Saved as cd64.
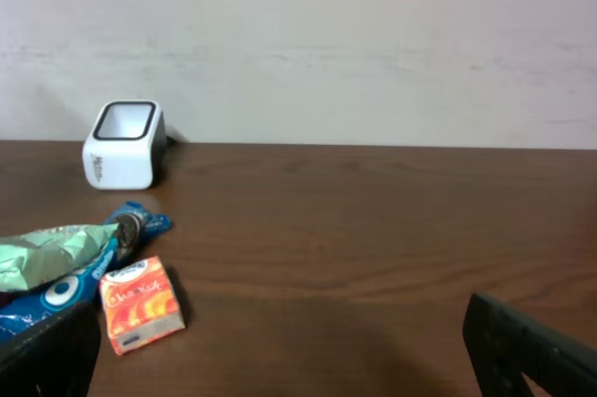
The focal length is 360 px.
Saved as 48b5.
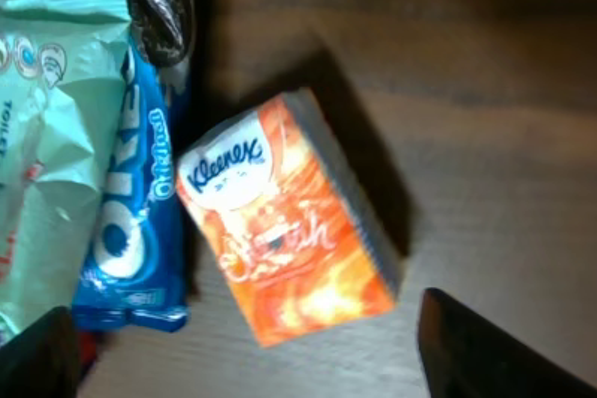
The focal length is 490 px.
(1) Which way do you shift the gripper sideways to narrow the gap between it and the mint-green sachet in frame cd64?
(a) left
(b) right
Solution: a
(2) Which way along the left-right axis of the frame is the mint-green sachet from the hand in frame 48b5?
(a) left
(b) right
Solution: a
